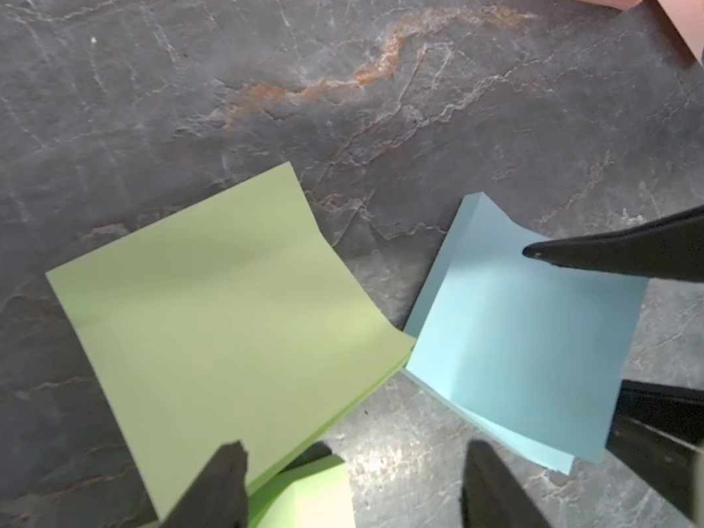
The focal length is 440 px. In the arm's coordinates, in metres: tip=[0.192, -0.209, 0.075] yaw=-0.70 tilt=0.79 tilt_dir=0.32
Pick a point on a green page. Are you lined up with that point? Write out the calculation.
Green page: at (236, 335)
Where the gripper would land if lowered vertically: (299, 436)
Error right in the image: about -0.014 m
Error up in the image: about 0.025 m
Image right, in the arm's axes = (cos(yaw), sin(yaw)) = (cos(-0.70), sin(-0.70)) = (0.765, -0.644)
Image up, in the arm's axes = (-sin(yaw), cos(yaw)) = (0.644, 0.765)
Move = error right * image right + error up * image up = -0.014 * (0.765, -0.644) + 0.025 * (0.644, 0.765) = (0.005, 0.028) m
New position = tip + move = (0.192, -0.209) + (0.005, 0.028) = (0.197, -0.181) m
Length of the move = sqrt(0.005^2 + 0.028^2) = 0.028 m
Lined up (within 0.02 m)? 0.028 >= 0.02, so no
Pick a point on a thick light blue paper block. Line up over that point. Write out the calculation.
Thick light blue paper block: at (520, 327)
Where the gripper would land if lowered vertically: (299, 436)
Error right in the image: about 0.083 m
Error up in the image: about 0.024 m
Image right, in the arm's axes = (cos(yaw), sin(yaw)) = (cos(-0.70), sin(-0.70)) = (0.765, -0.644)
Image up, in the arm's axes = (-sin(yaw), cos(yaw)) = (0.644, 0.765)
Move = error right * image right + error up * image up = 0.083 * (0.765, -0.644) + 0.024 * (0.644, 0.765) = (0.079, -0.035) m
New position = tip + move = (0.192, -0.209) + (0.079, -0.035) = (0.271, -0.244) m
Length of the move = sqrt(0.079^2 + (-0.035)^2) = 0.086 m
Already lined up (within 0.02 m)? 0.086 >= 0.02, so no
